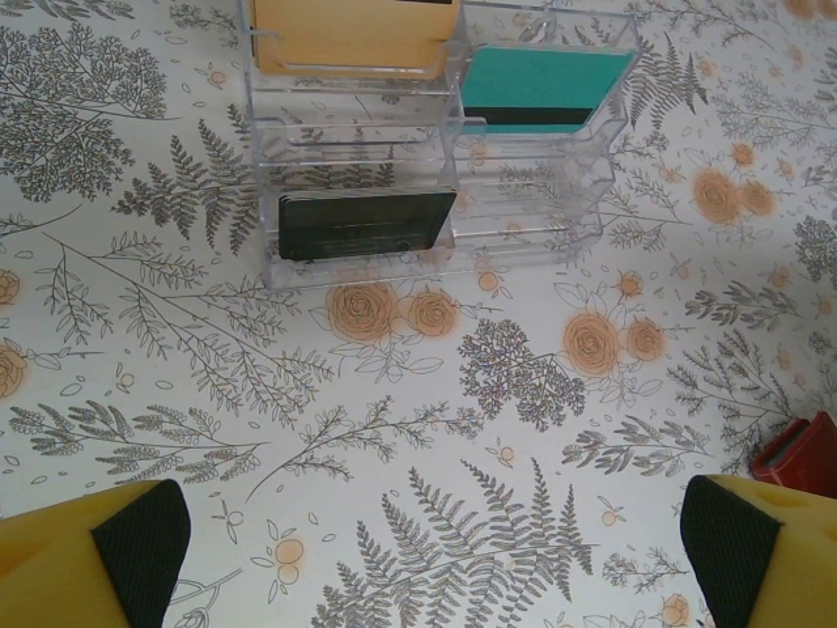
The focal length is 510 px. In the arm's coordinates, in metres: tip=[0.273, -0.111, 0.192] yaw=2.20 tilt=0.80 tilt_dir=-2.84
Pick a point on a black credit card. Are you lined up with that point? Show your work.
Black credit card: pixel (330, 225)
Spot straight below the gripper: (322, 483)
Error right in the image ≈ -0.005 m
Error up in the image ≈ 0.124 m
Image right, in the arm's axes = (cos(yaw), sin(yaw)) = (cos(2.20), sin(2.20)) = (-0.589, 0.808)
Image up, in the arm's axes = (-sin(yaw), cos(yaw)) = (-0.808, -0.589)
Move = error right × image right + error up × image up = -0.005 × (-0.589, 0.808) + 0.124 × (-0.808, -0.589) = (-0.097, -0.077) m
Goal = tip + move = (0.273, -0.111) + (-0.097, -0.077) = (0.176, -0.188) m
Length of the move = √((-0.097)² + (-0.077)²) = 0.124 m
Lined up (within 0.02 m)? 0.124 ≥ 0.02, so no
